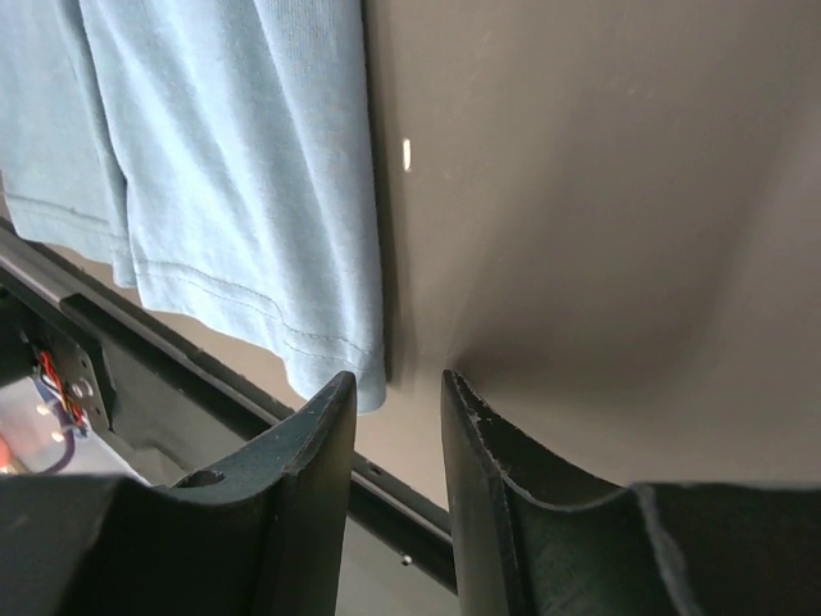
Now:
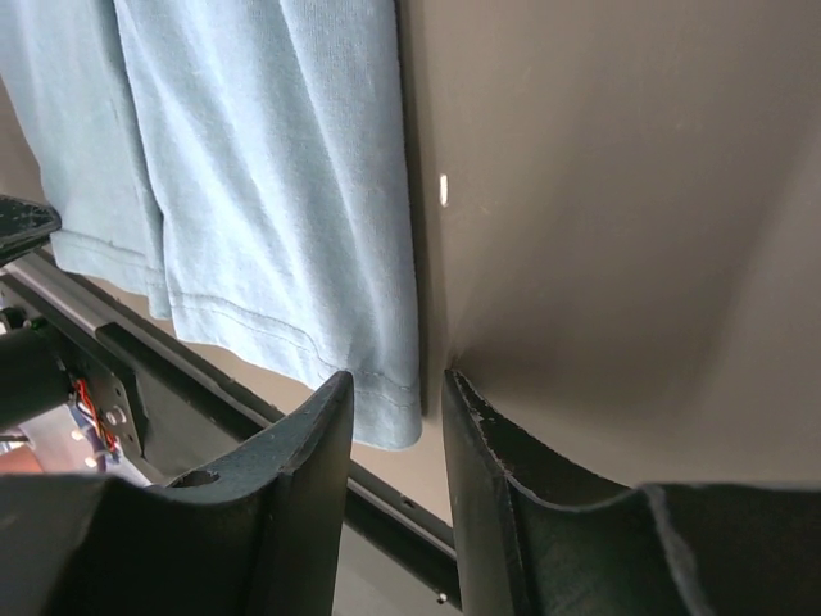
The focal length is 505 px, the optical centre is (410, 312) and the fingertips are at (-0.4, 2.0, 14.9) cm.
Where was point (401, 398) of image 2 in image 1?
[364, 363]
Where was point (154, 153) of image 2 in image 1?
[115, 115]
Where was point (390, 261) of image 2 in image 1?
[353, 225]
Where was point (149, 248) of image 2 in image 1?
[112, 214]
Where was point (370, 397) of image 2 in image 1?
[334, 362]
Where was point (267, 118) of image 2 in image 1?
[230, 79]
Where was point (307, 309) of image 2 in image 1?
[272, 275]
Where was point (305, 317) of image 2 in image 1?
[271, 283]
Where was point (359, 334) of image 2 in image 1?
[324, 299]
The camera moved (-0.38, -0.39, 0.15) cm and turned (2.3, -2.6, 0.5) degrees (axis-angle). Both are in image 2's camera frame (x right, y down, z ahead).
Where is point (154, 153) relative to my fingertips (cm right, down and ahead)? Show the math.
Match in image 1: (115, 115)
Lens distortion: small
With the camera's turn undone = (115, 115) rotated by (-2.3, 2.6, -0.5) degrees = (147, 145)
Shift in y = 145 - 153 = -8 px, too small to triangulate
Estimated depth ≈ 19.1 cm
Right of the camera = (x - centre x) · depth / focal length = (154 - 410) · 19.1 / 505 = -9.7 cm
Down from the camera = (y - centre y) · depth / focal length = (153 - 312) · 19.1 / 505 = -6.0 cm
Offset = (right, down, depth) - fingertips = (-9.7, -6.0, 19.1) - (-0.4, 2.0, 14.9) = (-9.3, -8.0, 4.2) cm
Between the fingers? no
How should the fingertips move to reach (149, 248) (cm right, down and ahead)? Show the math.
Match in image 1: (112, 214)
Lens distortion: small
With the camera's turn undone = (112, 214) rotated by (-2.3, 2.6, -0.5) degrees = (143, 239)
Shift in y = 239 - 248 = -9 px, too small to triangulate
Estimated depth ≈ 22.3 cm
Right of the camera ≈ -11.7 cm
Down from the camera ≈ -2.9 cm
Offset = (right, down, depth) - fingertips = (-11.7, -2.9, 22.3) - (-0.4, 2.0, 14.9) = (-11.3, -4.9, 7.4) cm
Between the fingers? no
